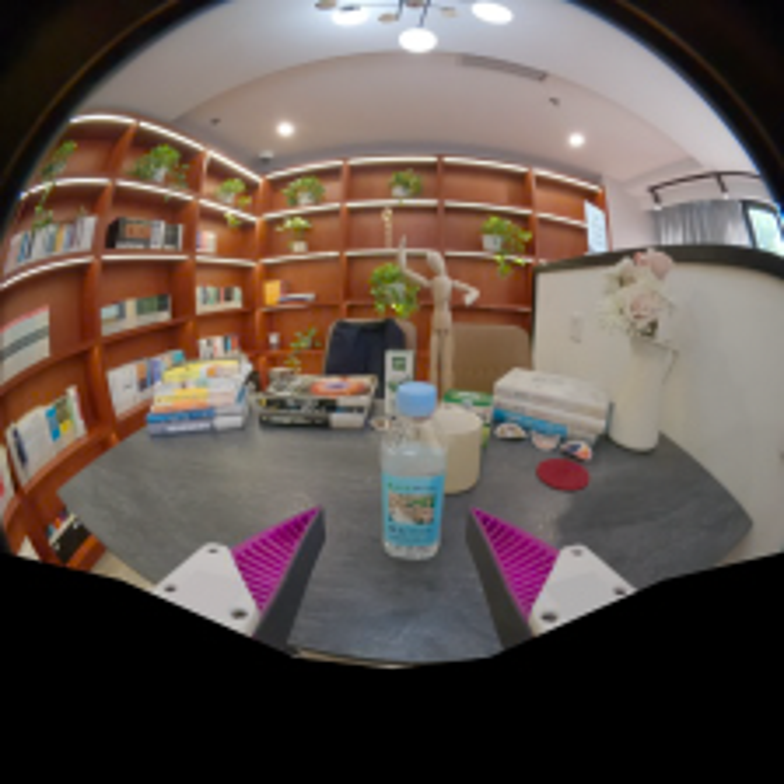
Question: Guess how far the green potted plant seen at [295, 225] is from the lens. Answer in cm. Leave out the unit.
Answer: 229.2

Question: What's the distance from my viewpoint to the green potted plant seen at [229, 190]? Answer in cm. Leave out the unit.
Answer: 184.1

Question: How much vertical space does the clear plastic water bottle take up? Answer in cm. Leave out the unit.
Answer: 15.8

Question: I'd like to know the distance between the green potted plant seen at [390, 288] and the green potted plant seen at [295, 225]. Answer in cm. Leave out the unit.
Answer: 105.0

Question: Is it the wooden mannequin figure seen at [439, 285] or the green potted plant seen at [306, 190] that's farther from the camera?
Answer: green potted plant

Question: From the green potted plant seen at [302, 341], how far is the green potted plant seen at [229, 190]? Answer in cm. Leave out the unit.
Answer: 158.6

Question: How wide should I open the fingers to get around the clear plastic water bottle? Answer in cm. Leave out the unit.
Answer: 4.8

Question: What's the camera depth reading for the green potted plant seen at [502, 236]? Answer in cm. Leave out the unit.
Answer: 206.0

